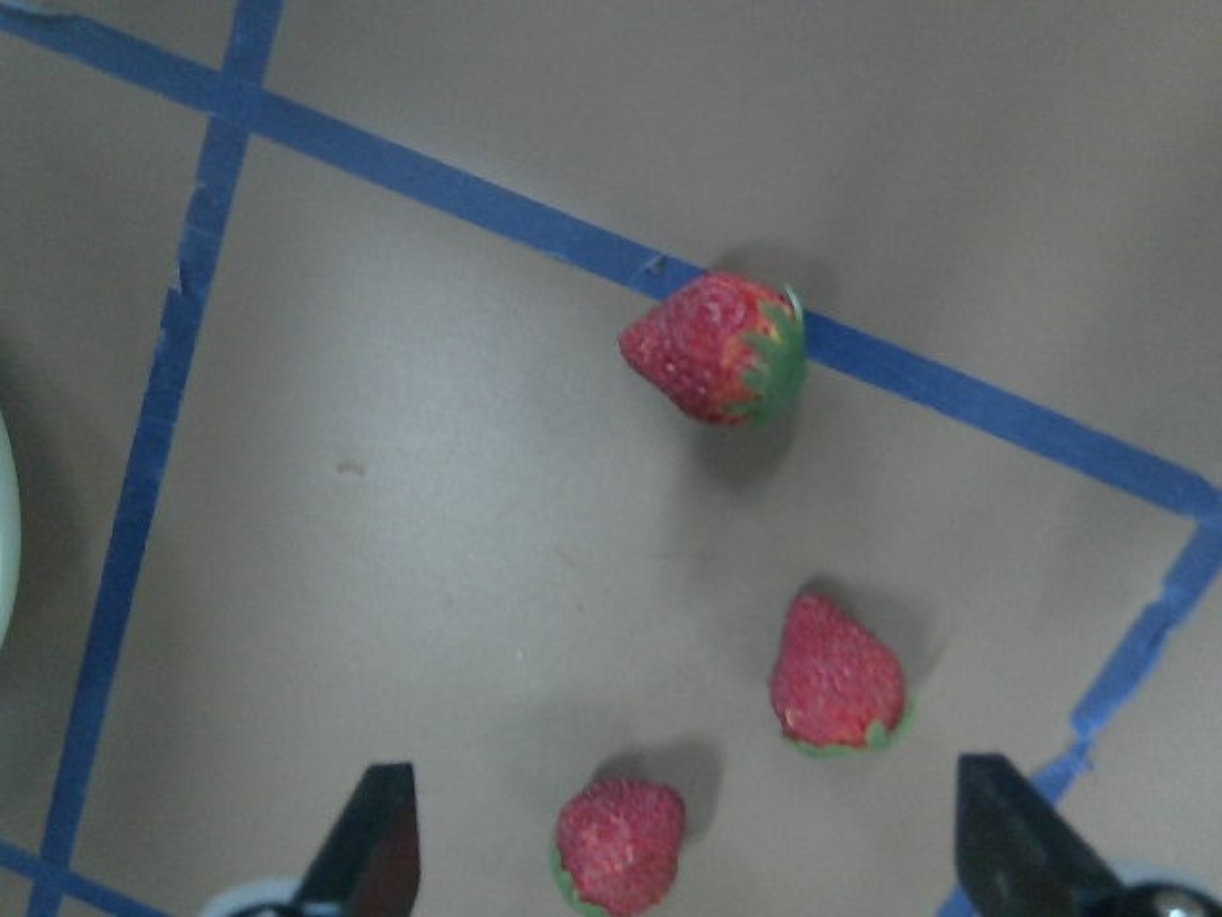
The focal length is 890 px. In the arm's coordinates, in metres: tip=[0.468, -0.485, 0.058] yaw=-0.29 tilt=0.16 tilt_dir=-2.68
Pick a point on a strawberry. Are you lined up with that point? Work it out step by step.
Strawberry: pixel (718, 344)
Going straight down, the gripper lands at: (693, 645)
Error right in the image ≈ 0.007 m
Error up in the image ≈ 0.076 m
Image right, in the arm's axes = (cos(yaw), sin(yaw)) = (cos(-0.29), sin(-0.29)) = (0.958, -0.286)
Image up, in the arm's axes = (-sin(yaw), cos(yaw)) = (0.286, 0.958)
Move = error right · image right + error up · image up = 0.007 · (0.958, -0.286) + 0.076 · (0.286, 0.958) = (0.028, 0.071) m
Target = tip + move = (0.468, -0.485) + (0.028, 0.071) = (0.496, -0.414) m
Distance to move = √(0.028² + 0.071²) = 0.076 m
Lined up (within 0.02 m)? 0.076 ≥ 0.02, so no
